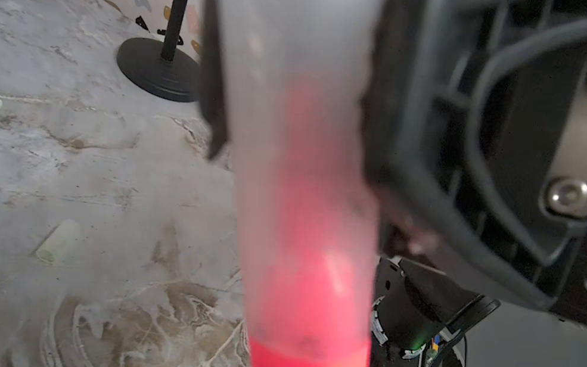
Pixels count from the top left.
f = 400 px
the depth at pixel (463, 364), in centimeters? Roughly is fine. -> about 44 centimeters
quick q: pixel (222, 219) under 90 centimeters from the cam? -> yes
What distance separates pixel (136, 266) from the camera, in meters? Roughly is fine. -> about 0.35 meters
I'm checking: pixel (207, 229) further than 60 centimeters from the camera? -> no
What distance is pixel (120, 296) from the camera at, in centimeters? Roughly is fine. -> about 32 centimeters
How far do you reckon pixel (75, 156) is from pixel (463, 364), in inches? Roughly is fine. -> about 18 inches
